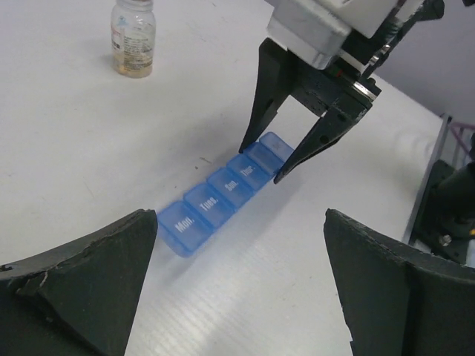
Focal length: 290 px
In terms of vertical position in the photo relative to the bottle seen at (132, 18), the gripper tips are further down.
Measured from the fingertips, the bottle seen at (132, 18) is 0.29 metres away.
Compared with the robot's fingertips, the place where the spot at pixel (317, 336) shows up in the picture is lower.
